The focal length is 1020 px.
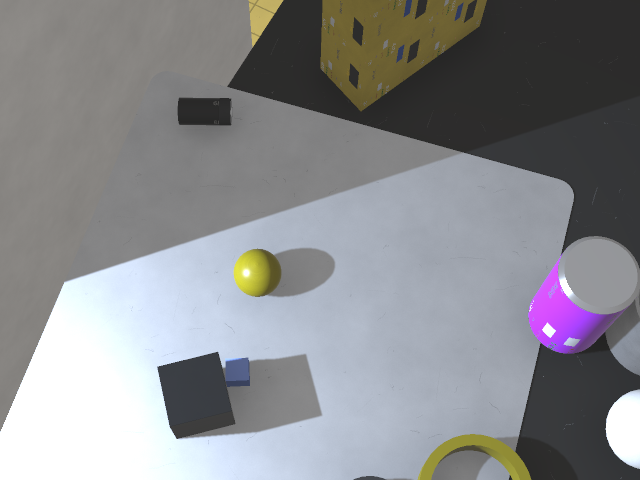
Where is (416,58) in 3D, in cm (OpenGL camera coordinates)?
(9.3, 17.6, -98.8)

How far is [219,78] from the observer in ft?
5.46

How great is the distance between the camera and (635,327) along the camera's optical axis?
844 millimetres

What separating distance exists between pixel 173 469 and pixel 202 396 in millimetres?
77

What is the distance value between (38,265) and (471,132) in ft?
2.10

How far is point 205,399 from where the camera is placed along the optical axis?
2.738 feet

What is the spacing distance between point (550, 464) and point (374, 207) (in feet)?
0.92

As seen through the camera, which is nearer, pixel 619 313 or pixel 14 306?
pixel 619 313

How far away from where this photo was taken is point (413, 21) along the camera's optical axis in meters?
0.91

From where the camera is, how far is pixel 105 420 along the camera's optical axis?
2.882 ft

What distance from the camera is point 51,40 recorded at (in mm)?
1103

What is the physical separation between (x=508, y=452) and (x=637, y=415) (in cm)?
10.9

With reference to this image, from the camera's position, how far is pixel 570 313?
820mm

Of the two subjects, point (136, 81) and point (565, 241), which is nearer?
point (565, 241)

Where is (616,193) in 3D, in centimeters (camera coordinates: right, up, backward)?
(28.2, 4.4, -96.9)

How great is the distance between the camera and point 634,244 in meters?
0.95

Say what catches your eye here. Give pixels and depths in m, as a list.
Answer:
- battery [205, 111]: 0.966 m
- can [584, 294]: 0.800 m
